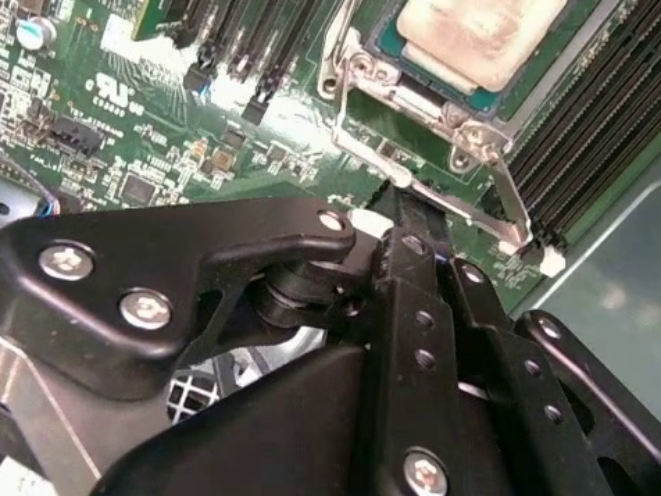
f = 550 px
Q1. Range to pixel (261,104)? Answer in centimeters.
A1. Its depth is about 19.3 centimeters.

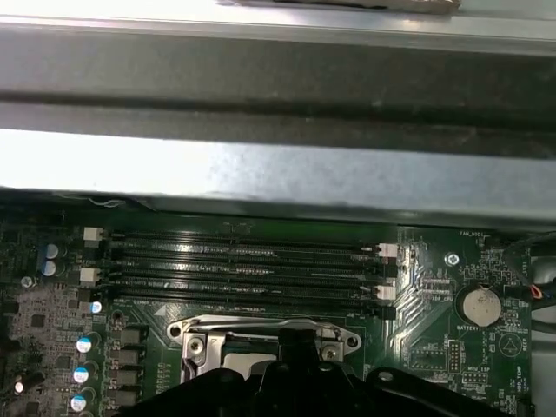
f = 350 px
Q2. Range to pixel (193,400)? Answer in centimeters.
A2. Its depth is about 9.7 centimeters.

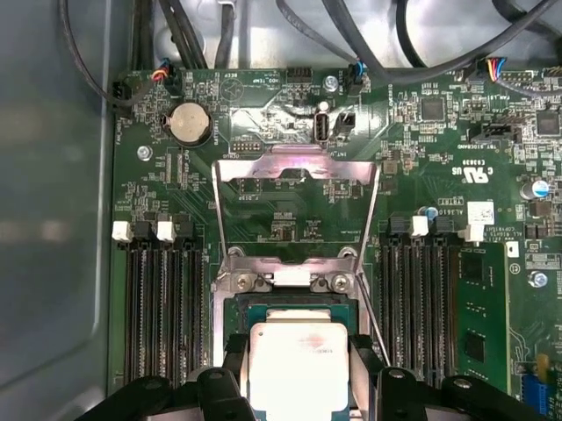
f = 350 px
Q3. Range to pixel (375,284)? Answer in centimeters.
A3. Its depth is about 16.9 centimeters.

